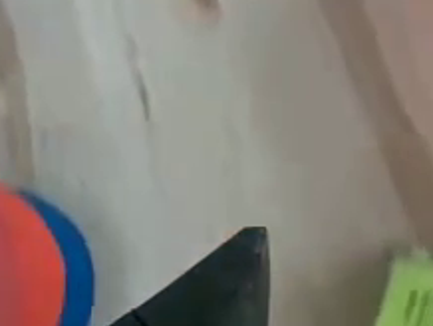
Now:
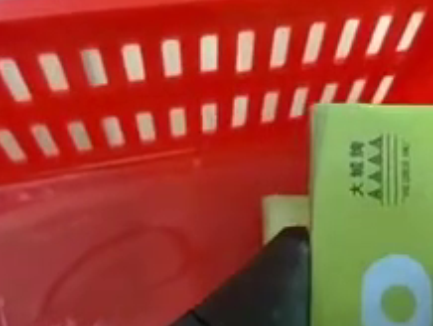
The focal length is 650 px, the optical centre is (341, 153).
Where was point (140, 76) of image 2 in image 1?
out of view
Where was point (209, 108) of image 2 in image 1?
out of view
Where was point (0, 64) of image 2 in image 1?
out of view
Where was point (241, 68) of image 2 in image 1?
out of view
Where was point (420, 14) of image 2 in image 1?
out of view
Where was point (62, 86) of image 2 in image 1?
out of view
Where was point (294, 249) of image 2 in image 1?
on the gripper
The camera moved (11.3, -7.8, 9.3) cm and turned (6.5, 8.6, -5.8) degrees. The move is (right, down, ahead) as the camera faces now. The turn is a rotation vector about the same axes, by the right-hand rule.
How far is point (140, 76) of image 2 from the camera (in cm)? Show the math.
In image 1: out of view, so can't triangulate
Depth ≈ 12.6 cm
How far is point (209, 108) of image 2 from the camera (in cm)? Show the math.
In image 1: out of view, so can't triangulate
Depth ≈ 14.5 cm
